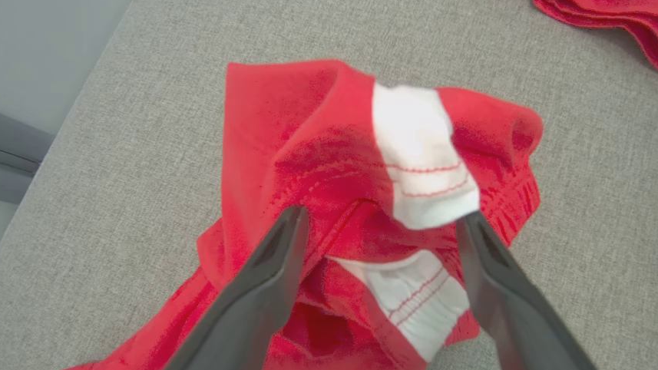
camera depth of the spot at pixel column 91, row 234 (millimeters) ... 194
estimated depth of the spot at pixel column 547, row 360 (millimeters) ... 59
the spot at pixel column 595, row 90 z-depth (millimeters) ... 196
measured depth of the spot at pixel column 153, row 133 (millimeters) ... 200
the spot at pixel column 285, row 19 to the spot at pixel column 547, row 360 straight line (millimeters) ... 206
